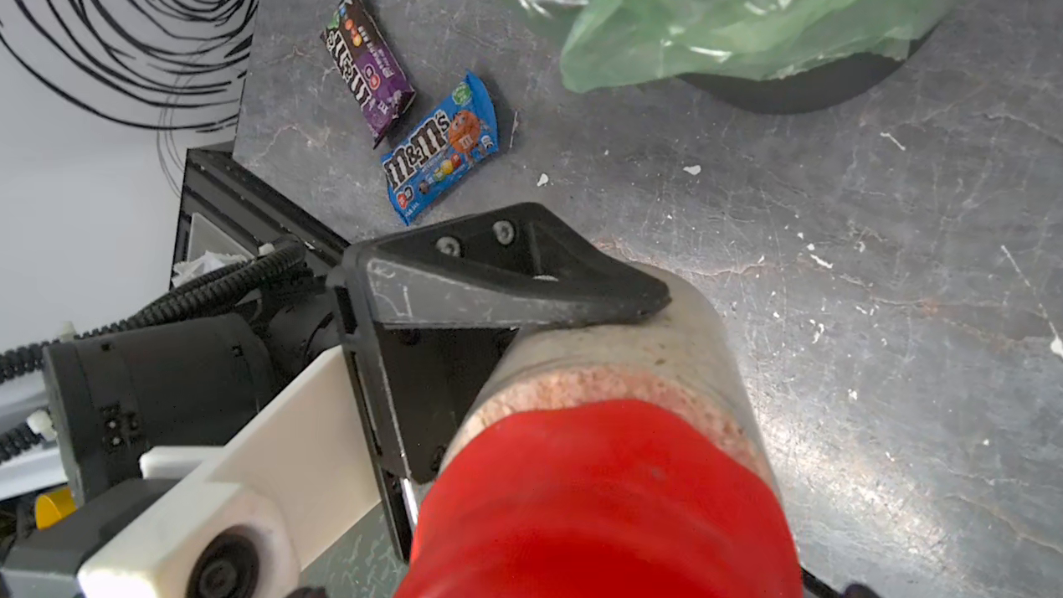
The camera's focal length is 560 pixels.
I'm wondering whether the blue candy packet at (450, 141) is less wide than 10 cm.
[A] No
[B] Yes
[B] Yes
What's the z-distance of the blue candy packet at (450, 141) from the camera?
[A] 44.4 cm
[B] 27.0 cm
[A] 44.4 cm
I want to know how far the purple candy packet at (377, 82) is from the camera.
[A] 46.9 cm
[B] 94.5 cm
[A] 46.9 cm
